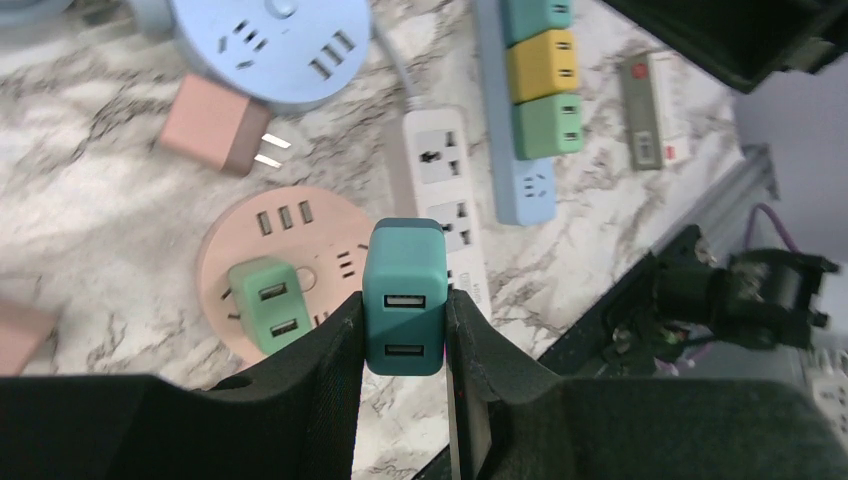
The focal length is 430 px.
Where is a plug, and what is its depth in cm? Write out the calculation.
Position in the image: (404, 297)
Edges: (363, 297), (446, 297)
Apparent span = 446 - 363 = 83 px
Real span ≈ 2.4 cm
Distance = focal length × real span / apparent span = 430 × 2.4 / 83 = 12.4 cm
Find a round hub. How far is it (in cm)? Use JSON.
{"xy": [320, 240], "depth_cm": 25.5}
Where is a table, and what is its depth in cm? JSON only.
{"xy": [100, 200], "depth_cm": 22.1}
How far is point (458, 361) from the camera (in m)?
0.091
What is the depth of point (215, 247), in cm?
22.5
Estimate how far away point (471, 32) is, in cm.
34.1
